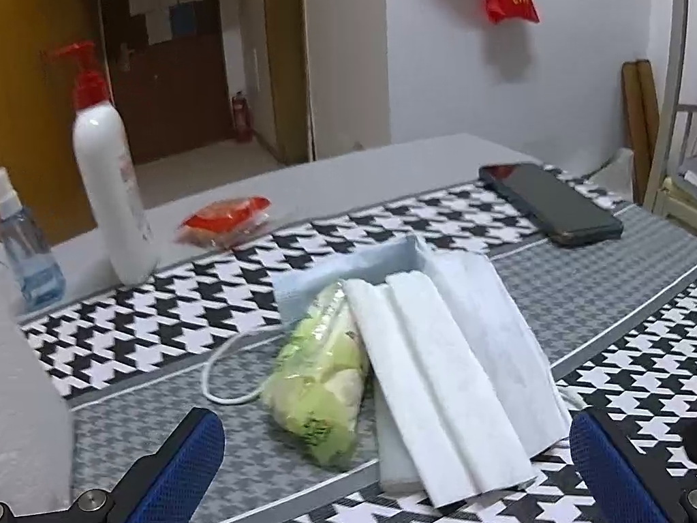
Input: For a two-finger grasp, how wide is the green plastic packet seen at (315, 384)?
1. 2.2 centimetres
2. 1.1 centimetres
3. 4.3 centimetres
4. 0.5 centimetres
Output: 3.
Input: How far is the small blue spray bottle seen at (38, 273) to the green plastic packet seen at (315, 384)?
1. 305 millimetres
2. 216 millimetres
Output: 1.
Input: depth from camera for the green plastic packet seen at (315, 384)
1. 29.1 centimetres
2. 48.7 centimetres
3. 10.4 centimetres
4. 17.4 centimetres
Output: 4.
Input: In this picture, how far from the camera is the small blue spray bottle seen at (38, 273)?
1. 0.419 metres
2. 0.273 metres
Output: 2.
